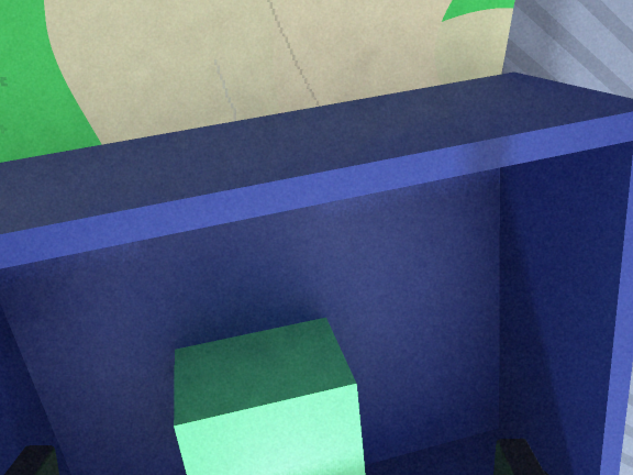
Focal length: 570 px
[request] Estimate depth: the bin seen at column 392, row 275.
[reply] approx. 7.0in
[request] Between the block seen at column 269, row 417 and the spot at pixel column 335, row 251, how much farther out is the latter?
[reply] approx. 1.0in
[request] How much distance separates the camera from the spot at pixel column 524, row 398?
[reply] approx. 7.4in
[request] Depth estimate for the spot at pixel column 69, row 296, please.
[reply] approx. 6.2in
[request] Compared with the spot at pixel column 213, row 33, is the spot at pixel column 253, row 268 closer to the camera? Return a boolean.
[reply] false
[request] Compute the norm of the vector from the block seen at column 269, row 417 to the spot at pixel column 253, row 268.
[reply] approx. 1.7in
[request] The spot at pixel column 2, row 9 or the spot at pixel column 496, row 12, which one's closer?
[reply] the spot at pixel column 2, row 9
